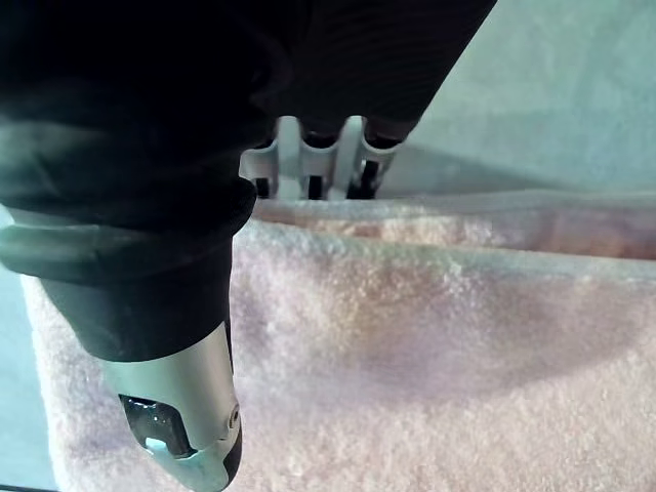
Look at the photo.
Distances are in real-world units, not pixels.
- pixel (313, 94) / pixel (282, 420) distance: 5.6 inches.
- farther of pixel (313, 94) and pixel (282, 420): Pixel (282, 420).
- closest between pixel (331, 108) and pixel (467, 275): Pixel (331, 108).
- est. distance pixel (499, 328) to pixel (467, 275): 1.3 inches.
